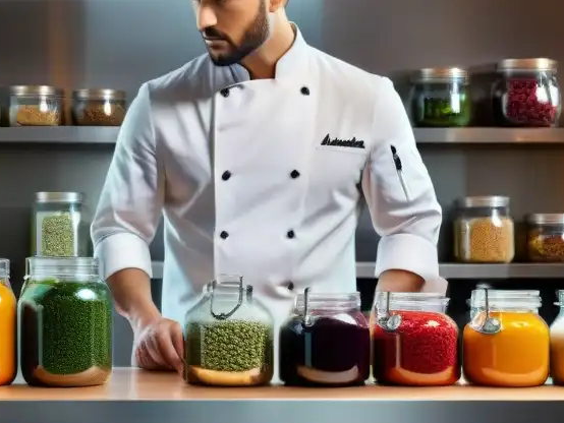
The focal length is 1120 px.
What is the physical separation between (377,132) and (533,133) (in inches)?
29.7

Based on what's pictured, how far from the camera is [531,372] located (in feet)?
4.30

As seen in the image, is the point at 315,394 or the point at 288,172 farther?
the point at 288,172

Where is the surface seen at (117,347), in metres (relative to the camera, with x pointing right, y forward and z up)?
(-0.44, 3.01, -0.37)

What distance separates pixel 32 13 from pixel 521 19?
1341 mm

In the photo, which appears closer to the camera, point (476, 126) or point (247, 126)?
point (247, 126)

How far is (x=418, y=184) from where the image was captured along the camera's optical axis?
2.21 meters

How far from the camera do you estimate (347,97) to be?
7.58ft

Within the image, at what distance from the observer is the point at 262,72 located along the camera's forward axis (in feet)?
7.42

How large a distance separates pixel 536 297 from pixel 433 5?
189cm

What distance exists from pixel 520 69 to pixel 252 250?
1.06 meters

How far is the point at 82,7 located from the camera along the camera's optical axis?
10.0 feet

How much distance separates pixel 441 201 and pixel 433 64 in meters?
0.38

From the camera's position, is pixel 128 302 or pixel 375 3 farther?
pixel 375 3

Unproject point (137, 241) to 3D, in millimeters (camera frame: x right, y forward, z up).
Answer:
(-260, 2013, -54)

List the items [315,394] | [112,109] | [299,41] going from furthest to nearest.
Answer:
1. [112,109]
2. [299,41]
3. [315,394]

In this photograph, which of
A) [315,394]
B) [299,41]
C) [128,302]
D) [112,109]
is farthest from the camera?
[112,109]

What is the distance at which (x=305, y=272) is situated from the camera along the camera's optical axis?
226 centimetres

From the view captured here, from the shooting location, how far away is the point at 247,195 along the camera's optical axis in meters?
2.23

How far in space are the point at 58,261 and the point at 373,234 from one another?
6.14 ft

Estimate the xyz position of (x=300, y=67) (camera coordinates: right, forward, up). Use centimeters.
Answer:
(4, 227, 29)

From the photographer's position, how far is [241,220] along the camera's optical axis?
2.22m

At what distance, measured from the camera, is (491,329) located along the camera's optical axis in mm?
1303
